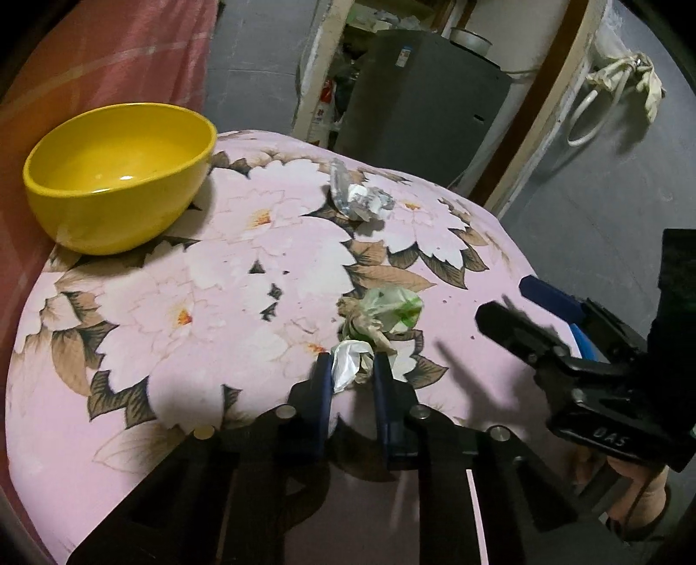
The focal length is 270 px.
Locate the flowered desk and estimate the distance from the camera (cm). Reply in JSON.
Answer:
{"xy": [182, 356], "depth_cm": 10.1}

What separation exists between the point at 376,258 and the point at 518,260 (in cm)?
17.0

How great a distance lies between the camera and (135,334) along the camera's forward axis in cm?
9.6

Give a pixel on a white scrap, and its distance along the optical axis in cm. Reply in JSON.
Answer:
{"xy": [348, 367], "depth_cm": 11.6}

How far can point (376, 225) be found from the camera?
19.5 cm

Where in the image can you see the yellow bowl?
(119, 173)

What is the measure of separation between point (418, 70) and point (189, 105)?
80.9 cm

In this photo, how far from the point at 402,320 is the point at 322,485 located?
3.28 inches

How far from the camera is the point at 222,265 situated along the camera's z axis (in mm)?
144

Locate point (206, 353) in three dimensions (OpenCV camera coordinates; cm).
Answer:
(-6.5, 2.8, 10.7)

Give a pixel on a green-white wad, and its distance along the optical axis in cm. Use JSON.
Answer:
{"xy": [386, 311], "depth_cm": 12.6}

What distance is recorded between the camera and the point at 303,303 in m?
0.149

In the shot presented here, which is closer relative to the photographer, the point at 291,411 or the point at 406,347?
the point at 291,411

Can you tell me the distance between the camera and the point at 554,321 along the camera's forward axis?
0.204 meters

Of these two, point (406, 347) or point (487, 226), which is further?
point (487, 226)

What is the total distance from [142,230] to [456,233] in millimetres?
229

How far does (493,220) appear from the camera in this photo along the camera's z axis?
0.996 feet

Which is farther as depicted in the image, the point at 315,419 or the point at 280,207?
the point at 280,207

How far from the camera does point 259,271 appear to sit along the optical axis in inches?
5.97

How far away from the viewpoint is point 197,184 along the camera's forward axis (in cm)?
13.2

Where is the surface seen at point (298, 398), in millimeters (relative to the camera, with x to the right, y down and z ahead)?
(-18, 38, 88)
